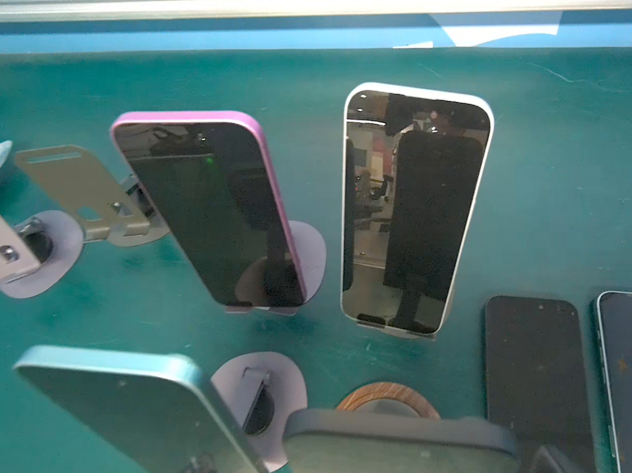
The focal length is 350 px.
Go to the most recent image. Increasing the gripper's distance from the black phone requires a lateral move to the left.
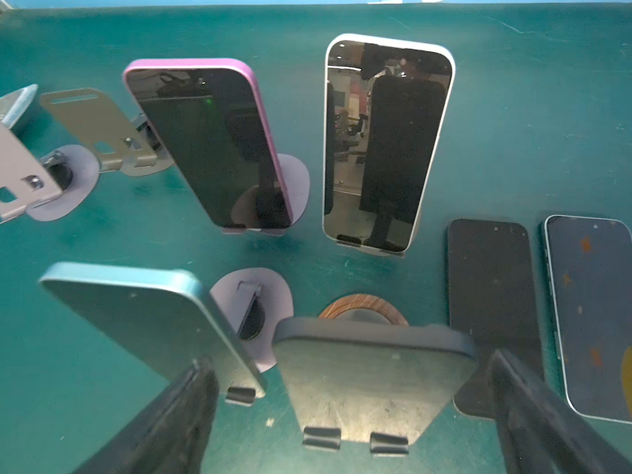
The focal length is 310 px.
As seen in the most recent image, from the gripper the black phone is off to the right.
